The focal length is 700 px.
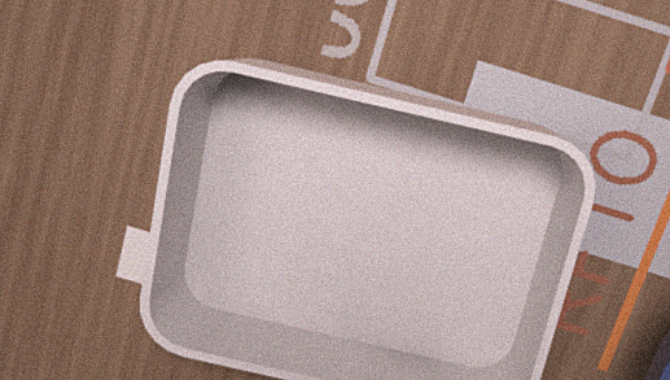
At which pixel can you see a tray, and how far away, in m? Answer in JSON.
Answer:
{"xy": [362, 237], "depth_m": 0.288}

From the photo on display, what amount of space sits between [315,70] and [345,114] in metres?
0.021

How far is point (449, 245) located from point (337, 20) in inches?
3.96

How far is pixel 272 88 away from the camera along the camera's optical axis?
28.0cm

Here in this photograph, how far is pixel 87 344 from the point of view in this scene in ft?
1.036

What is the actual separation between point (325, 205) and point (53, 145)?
115 mm

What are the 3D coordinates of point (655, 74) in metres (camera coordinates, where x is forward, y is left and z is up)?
(0.265, -0.125, 0.045)

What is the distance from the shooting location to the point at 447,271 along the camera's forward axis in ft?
0.942

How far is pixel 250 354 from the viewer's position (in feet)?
0.880

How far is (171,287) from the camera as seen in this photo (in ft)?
0.935

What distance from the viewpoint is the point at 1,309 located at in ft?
1.040

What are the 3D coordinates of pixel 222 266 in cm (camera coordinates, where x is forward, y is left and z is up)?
(29.8, 4.7, -3.2)

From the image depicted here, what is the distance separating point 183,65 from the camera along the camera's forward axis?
28.6cm

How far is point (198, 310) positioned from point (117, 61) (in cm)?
10.6

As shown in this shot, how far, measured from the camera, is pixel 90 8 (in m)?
0.286
